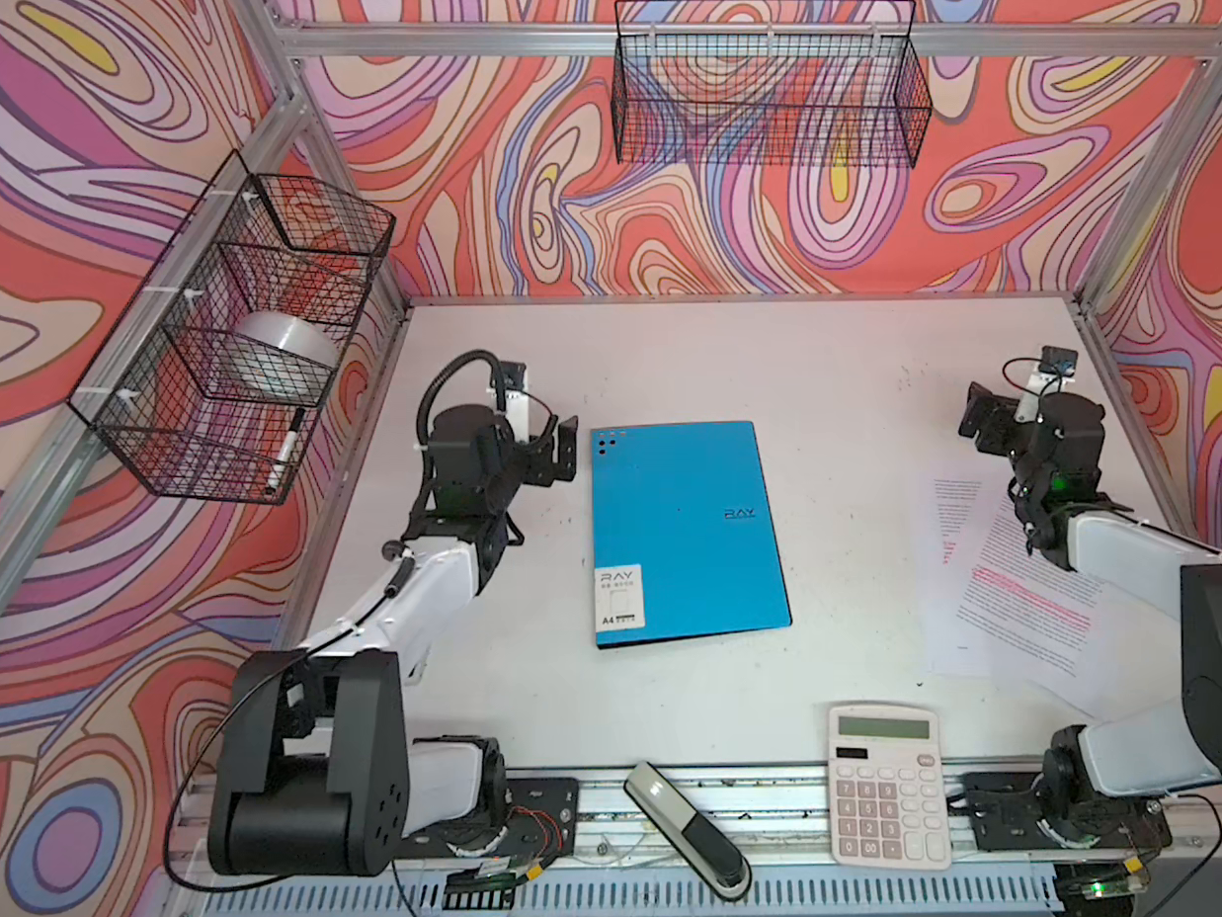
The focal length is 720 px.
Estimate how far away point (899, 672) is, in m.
0.851
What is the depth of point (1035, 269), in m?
1.255
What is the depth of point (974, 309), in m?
1.271
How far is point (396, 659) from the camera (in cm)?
45.3
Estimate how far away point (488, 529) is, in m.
0.665
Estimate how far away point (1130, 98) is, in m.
1.016
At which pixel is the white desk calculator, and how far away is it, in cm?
(889, 799), 74.1 cm
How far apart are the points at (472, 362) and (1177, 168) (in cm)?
102.6
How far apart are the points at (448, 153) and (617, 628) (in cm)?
71.3
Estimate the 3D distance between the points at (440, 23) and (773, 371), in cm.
74.0
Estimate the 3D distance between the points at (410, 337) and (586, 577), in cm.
54.9
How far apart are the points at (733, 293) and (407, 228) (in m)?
0.545
